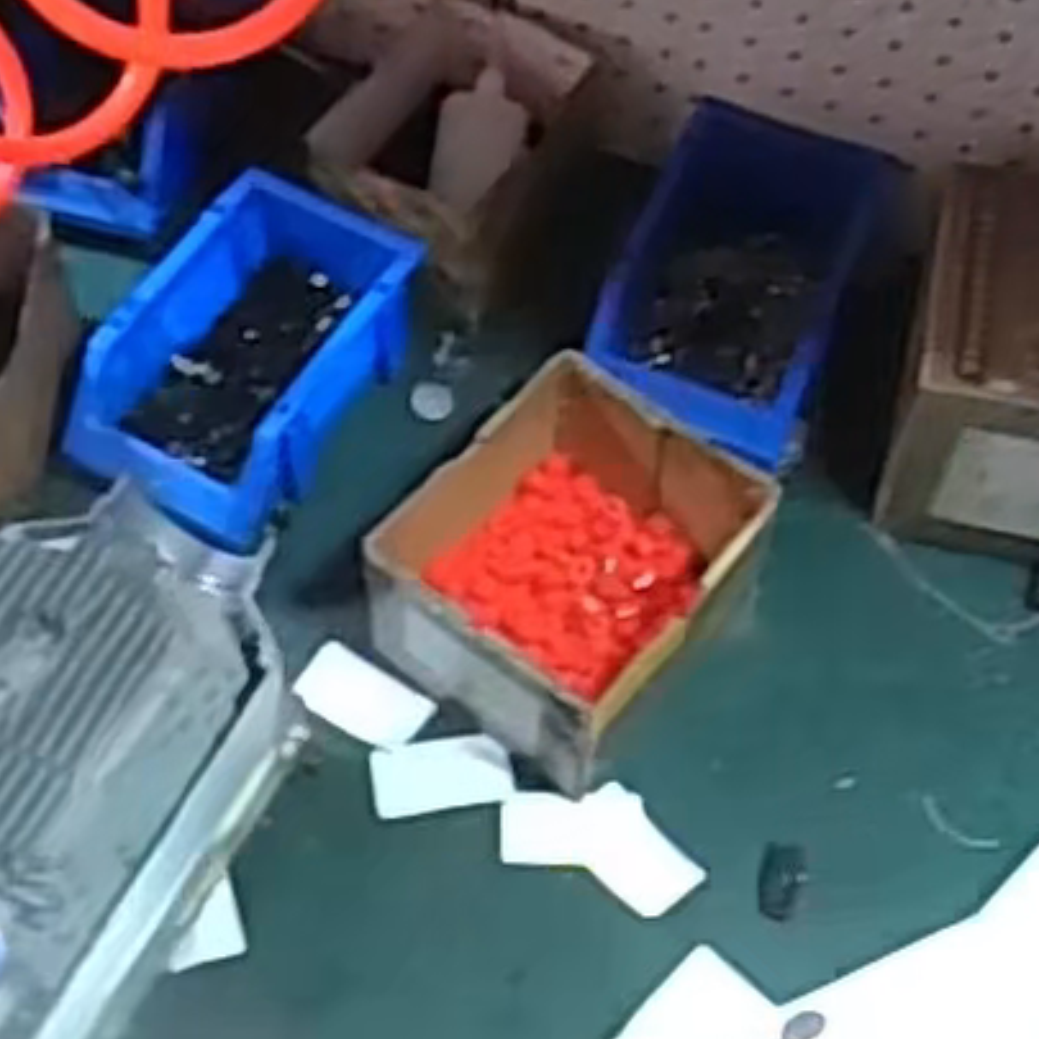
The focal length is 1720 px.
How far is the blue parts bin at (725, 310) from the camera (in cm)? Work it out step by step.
Endpoints: (802, 128), (683, 427)
Physical span ≈ 17.3 cm
Span in pixels = √((802 − 683)² + (427 − 128)²) = 322 px
Depth = focal length × physical span / span in pixels = 1720 × 17.3 / 322 = 92.4 cm
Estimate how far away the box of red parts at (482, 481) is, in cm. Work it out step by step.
Endpoints: (656, 411), (439, 700)
Physical span ≈ 17.3 cm
Span in pixels = √((656 − 439)² + (700 − 411)²) = 361 px
Depth = focal length × physical span / span in pixels = 1720 × 17.3 / 361 = 82.4 cm
